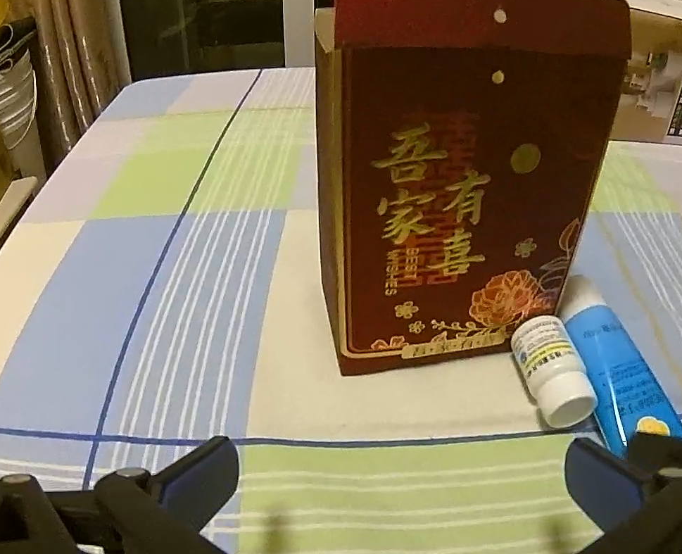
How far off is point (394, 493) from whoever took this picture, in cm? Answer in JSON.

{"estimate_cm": 19.7}

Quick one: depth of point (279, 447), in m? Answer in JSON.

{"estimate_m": 0.215}

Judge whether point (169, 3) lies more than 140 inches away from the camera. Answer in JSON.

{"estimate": false}

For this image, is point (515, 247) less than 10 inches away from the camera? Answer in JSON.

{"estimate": true}

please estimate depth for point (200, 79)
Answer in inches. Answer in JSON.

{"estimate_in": 21.7}

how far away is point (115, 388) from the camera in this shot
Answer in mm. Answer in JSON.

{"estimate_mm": 240}

